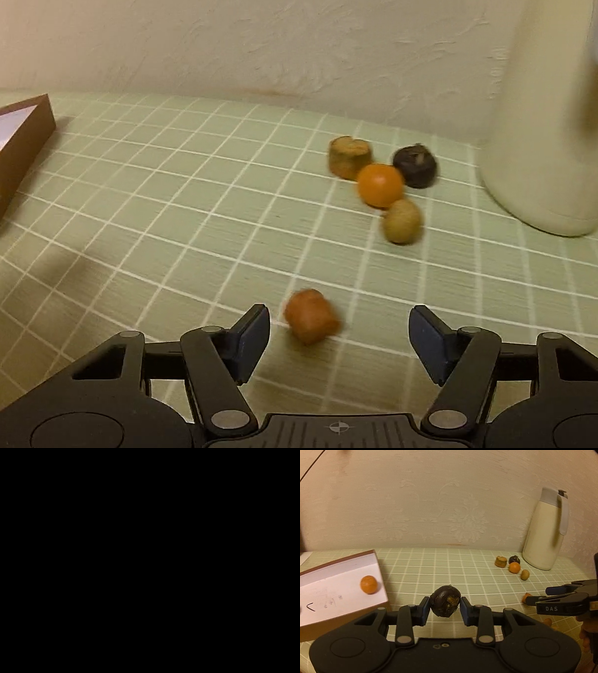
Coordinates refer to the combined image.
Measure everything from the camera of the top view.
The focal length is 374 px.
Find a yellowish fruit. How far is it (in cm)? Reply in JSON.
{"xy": [403, 221], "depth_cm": 23.2}
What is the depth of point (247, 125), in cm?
34.8
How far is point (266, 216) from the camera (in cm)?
25.5
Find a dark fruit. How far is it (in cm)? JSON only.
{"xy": [415, 164], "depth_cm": 28.2}
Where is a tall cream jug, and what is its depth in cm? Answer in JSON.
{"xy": [583, 80], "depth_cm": 18.3}
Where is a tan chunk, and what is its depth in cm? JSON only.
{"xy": [350, 156], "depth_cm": 28.2}
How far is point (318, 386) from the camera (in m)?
0.170
